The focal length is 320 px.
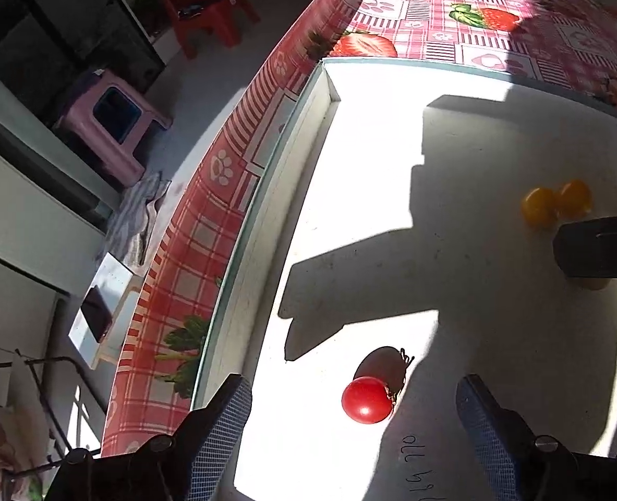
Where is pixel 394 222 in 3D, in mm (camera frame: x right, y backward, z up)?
(43, -157, 14)

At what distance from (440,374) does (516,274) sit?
0.197ft

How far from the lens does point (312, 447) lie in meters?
0.121

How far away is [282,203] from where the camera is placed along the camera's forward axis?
170 millimetres

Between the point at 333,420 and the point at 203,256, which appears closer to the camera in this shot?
the point at 333,420

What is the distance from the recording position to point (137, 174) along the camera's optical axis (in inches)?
47.29

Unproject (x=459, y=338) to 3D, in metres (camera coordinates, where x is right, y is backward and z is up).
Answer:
(0.065, -0.124, -0.037)

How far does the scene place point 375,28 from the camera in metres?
0.262

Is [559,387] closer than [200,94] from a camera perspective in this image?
Yes

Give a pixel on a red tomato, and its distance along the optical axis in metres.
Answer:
(367, 399), 0.110 metres

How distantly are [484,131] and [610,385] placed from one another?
6.37 inches

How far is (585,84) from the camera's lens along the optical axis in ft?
0.576

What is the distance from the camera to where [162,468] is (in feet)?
0.198

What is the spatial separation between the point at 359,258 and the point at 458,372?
7.0 cm

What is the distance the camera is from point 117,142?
109.7cm

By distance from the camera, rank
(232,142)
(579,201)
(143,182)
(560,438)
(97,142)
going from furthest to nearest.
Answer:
(143,182), (97,142), (232,142), (579,201), (560,438)

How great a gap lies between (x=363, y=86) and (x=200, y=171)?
12.2 centimetres

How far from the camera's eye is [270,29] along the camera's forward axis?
1551 mm
